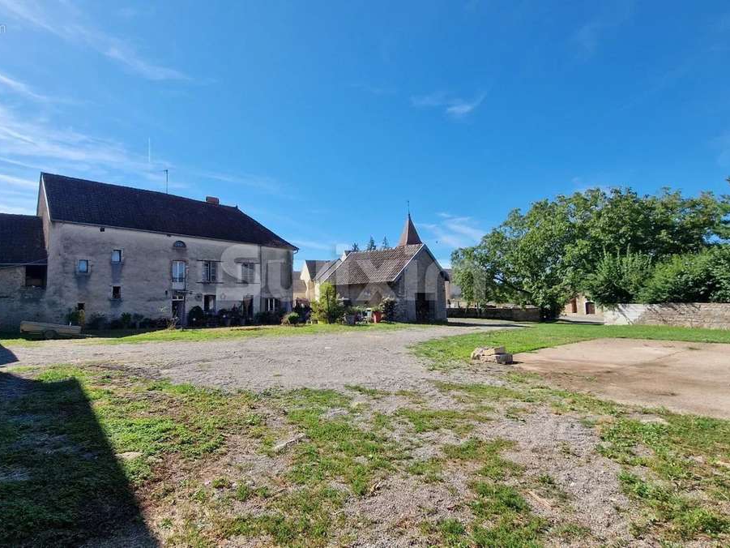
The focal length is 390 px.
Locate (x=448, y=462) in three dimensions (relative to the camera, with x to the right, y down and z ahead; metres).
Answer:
(0.72, 1.65, 3.44)

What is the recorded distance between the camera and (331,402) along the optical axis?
17.4ft

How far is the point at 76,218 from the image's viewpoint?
21.5 m

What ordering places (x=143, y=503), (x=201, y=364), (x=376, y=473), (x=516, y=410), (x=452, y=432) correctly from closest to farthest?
(x=143, y=503), (x=376, y=473), (x=452, y=432), (x=516, y=410), (x=201, y=364)

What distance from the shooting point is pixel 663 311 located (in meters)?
20.3

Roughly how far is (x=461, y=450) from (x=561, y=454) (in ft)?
2.96

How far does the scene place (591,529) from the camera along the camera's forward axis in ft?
8.16

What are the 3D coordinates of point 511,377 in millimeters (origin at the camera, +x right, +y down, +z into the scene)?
(2715, 1931, 7387)

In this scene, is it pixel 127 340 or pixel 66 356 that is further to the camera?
pixel 127 340

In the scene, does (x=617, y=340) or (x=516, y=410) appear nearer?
(x=516, y=410)

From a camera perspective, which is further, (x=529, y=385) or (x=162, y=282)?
(x=162, y=282)

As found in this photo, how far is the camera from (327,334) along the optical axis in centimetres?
1724

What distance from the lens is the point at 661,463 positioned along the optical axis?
346 cm

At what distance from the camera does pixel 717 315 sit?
18641 mm

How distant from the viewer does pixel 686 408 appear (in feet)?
17.1

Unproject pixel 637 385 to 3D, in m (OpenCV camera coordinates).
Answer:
(4.53, 1.87, 6.70)

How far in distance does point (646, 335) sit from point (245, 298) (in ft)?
75.9

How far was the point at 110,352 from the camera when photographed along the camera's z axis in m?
10.4

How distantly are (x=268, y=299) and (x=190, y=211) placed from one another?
342 inches

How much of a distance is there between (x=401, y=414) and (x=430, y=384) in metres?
1.92

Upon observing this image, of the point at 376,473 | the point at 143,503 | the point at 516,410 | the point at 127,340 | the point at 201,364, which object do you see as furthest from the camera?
the point at 127,340

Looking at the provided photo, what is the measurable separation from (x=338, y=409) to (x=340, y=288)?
2507 centimetres

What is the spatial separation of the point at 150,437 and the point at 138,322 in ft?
71.8
